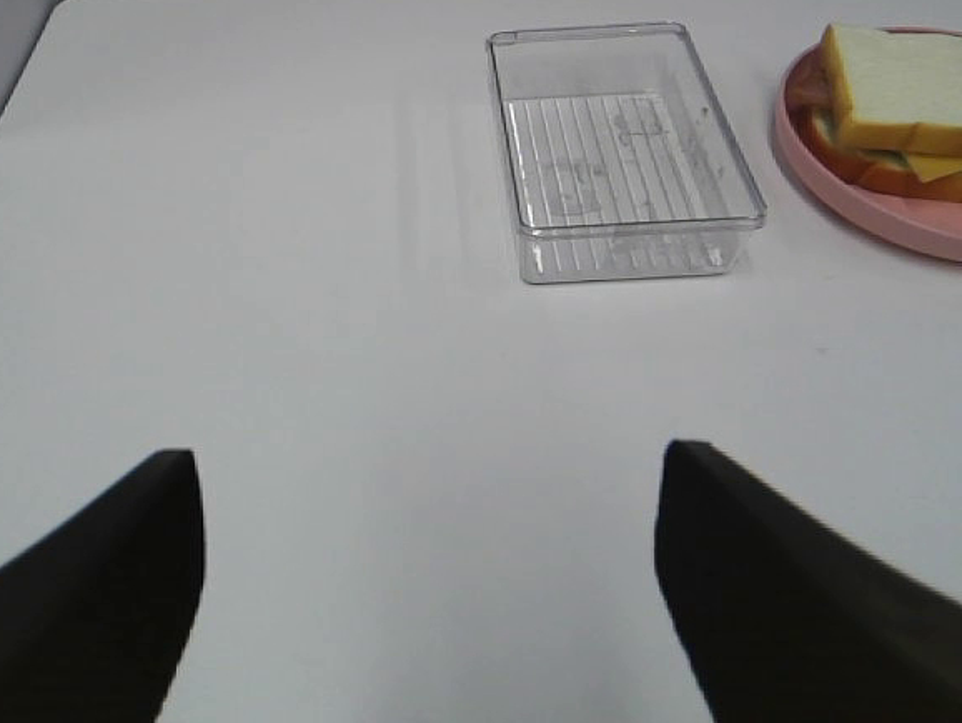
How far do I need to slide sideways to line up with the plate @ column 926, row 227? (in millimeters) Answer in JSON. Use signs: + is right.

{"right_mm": 283}

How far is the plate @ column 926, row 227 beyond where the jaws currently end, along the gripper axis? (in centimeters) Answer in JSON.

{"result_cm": 33.7}

